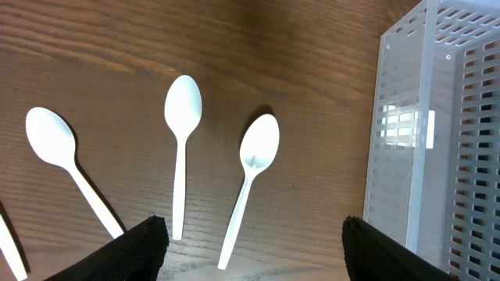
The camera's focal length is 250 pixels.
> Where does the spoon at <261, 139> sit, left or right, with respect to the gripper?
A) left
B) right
B
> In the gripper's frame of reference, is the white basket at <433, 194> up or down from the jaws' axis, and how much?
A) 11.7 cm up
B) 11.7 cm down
B
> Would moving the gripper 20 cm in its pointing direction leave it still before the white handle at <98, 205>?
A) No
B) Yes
A
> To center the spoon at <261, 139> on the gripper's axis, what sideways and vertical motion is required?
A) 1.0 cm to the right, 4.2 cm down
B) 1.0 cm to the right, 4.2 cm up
A
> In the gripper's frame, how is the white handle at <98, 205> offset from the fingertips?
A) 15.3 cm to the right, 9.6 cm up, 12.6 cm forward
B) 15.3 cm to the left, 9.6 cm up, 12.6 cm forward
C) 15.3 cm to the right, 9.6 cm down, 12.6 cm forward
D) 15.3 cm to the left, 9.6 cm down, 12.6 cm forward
D
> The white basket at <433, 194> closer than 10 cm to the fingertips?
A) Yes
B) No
B
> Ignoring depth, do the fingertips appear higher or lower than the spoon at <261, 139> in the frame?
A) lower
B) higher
A
